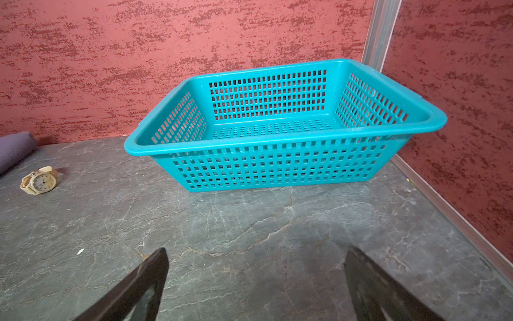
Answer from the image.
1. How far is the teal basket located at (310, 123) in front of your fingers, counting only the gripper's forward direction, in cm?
Approx. 31.7 centimeters.
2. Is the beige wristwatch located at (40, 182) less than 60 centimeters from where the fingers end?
Yes.
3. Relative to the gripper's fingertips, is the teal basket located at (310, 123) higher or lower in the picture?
Higher.
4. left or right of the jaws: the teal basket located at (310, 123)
Right.
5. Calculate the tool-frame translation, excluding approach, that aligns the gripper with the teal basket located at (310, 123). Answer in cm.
Right by 12.9 centimeters, down by 3.0 centimeters.
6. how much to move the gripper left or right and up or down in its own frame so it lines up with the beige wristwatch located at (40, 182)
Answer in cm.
Left by 36.5 centimeters, down by 9.1 centimeters.
